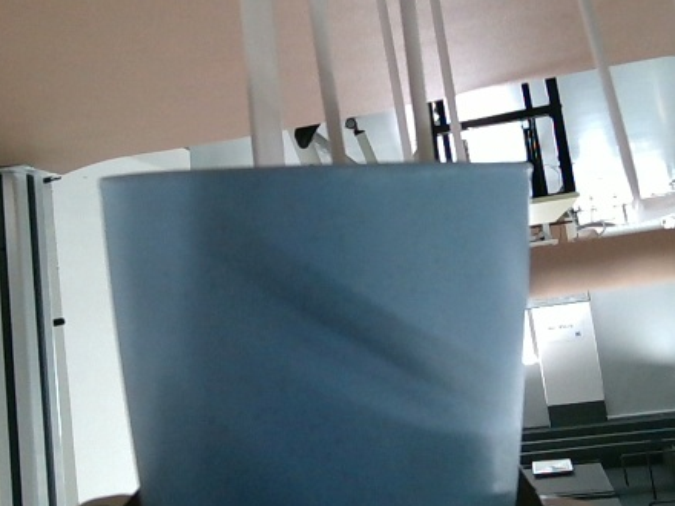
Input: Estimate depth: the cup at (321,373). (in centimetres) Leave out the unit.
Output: 10.6
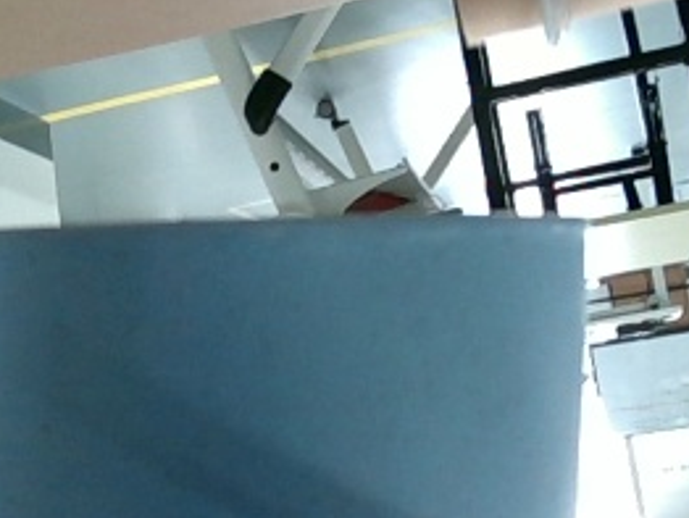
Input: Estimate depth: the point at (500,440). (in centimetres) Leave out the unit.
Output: 12.4
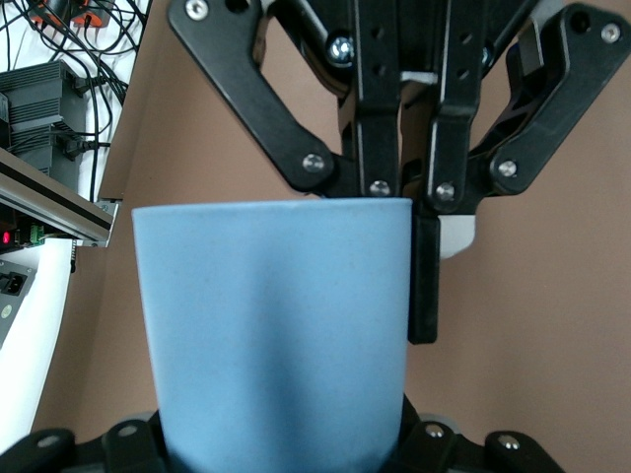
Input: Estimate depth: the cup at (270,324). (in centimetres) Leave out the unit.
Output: 9.0
